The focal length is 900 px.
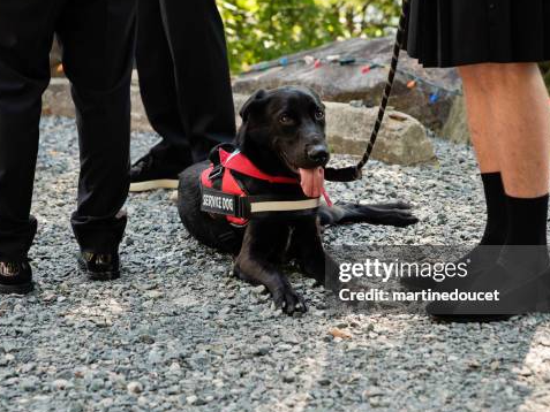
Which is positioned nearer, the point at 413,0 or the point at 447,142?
the point at 413,0

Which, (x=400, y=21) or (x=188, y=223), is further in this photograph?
(x=188, y=223)

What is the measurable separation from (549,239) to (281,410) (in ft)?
5.91

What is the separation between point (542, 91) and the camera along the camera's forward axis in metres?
2.70

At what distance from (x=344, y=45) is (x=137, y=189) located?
2.83m

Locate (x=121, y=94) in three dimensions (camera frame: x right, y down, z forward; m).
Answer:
(-0.54, -0.39, 3.16)

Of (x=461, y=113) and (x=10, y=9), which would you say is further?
(x=461, y=113)

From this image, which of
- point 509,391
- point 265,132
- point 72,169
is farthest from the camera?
point 72,169

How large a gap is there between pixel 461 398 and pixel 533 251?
70 cm

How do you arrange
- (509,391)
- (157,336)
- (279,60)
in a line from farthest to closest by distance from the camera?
(279,60) > (157,336) > (509,391)

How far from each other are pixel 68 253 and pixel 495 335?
1821 millimetres

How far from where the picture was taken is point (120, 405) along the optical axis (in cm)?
233

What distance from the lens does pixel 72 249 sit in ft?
12.4

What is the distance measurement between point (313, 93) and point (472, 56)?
32.9 inches

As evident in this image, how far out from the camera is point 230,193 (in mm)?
3336

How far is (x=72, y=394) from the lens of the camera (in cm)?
239

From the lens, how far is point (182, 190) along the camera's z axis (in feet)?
12.8

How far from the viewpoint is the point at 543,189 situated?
2760 mm

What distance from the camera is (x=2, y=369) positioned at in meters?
2.57

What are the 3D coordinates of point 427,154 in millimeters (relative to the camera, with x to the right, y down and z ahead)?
(865, -292, 5137)

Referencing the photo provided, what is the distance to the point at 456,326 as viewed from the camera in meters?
2.79

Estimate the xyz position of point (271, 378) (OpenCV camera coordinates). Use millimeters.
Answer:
(-10, 475, 2487)

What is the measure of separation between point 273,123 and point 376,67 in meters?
3.04
